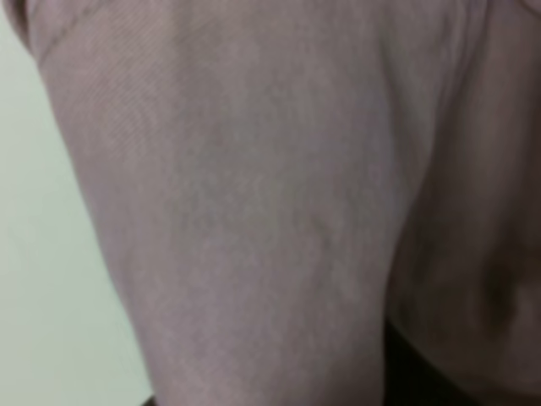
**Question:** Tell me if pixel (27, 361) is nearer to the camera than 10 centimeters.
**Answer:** no

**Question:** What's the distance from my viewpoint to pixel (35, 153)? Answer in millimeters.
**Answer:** 192

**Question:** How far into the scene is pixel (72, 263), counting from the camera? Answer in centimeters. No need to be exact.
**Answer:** 21

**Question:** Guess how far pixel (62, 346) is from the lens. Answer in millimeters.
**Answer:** 221

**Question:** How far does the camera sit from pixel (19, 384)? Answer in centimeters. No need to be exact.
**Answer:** 23

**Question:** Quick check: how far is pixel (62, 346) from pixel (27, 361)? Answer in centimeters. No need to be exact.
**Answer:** 2

